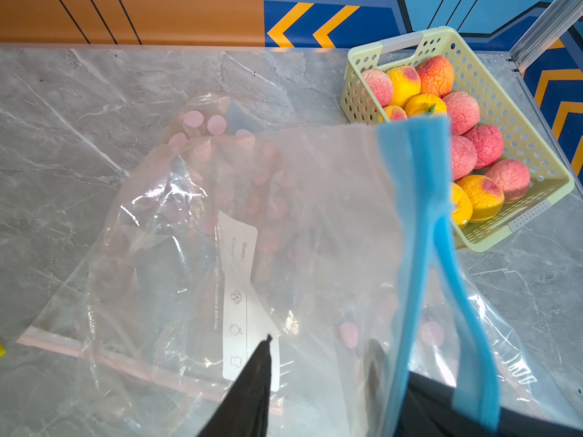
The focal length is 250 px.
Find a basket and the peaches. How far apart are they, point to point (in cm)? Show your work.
Basket: at (523, 143), depth ≈ 36.6 cm
Peaches: at (462, 114), depth ≈ 37.8 cm
Difference across the image ≈ 9.6 cm
Depth difference = 37.8 - 36.6 = 1.2 cm
Straight-line distance = √(difference across the image² + depth difference²) = √(9.6² + 1.2²) = 9.7 cm
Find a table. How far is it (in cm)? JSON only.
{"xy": [53, 151], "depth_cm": 30.4}
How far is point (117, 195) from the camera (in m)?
0.298
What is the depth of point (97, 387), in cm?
24.0
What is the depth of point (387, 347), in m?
0.291
